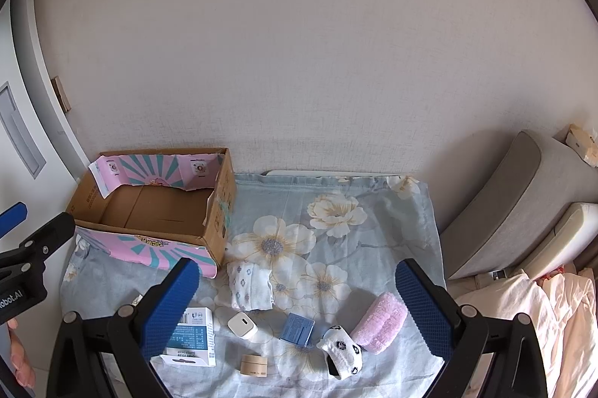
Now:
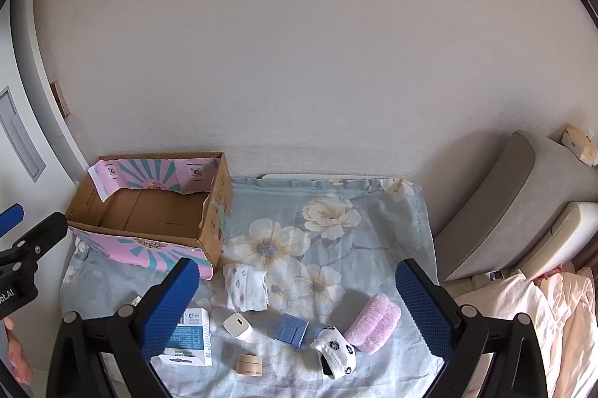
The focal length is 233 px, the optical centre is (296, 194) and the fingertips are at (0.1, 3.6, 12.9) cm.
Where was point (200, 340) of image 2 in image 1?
[204, 340]
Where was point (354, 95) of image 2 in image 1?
[360, 90]
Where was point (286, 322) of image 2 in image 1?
[292, 322]
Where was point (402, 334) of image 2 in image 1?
[409, 334]
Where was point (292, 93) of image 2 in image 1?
[297, 87]
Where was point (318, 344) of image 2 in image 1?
[324, 344]
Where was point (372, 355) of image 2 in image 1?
[378, 355]
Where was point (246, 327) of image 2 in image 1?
[251, 327]
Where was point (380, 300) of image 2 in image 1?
[387, 299]
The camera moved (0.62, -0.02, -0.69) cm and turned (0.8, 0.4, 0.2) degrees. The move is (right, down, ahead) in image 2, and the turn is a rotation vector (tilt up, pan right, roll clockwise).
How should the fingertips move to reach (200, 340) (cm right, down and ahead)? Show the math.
Same point in image 1: (204, 340)
Lens distortion: too large to triangulate
Depth by eye ≈ 23.3 cm
Right of the camera ≈ -12.1 cm
Down from the camera ≈ 18.4 cm
From the fingertips = (right, down, depth) - fingertips = (-12.1, 18.4, 23.3) - (0.1, 3.6, 12.9) = (-12.2, 14.8, 10.4) cm
Between the fingers? no
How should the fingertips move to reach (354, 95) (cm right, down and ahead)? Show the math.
Same point in image 1: (360, 90)
Lens distortion: too large to triangulate
Depth by eye ≈ 30.0 cm
Right of the camera ≈ 8.1 cm
Down from the camera ≈ -14.0 cm
From the fingertips = (right, down, depth) - fingertips = (8.1, -14.0, 30.0) - (0.1, 3.6, 12.9) = (8.0, -17.6, 17.1) cm
Between the fingers? no
